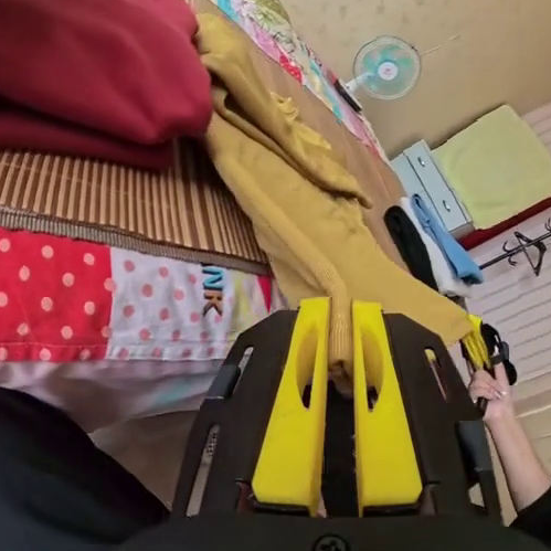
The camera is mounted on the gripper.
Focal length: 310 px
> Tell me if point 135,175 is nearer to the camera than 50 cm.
yes
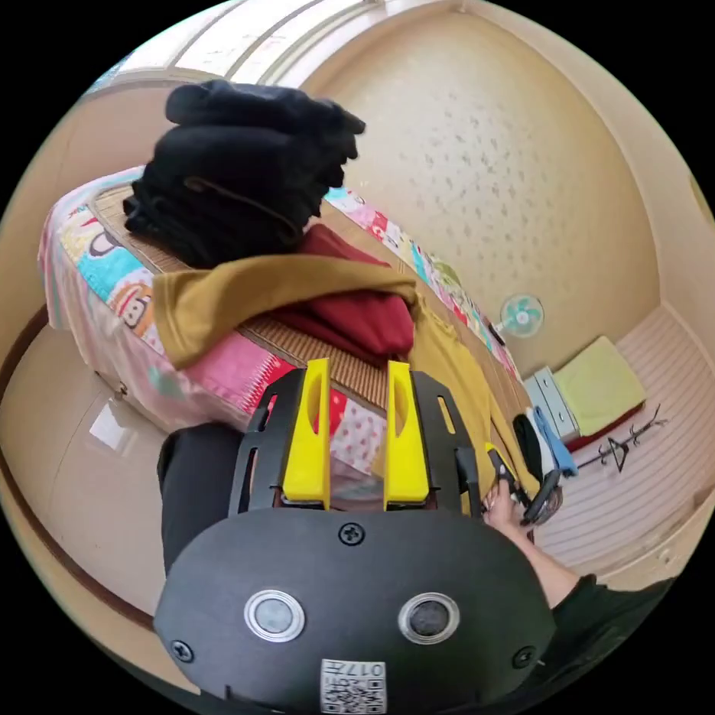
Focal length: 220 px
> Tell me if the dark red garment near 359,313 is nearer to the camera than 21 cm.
no
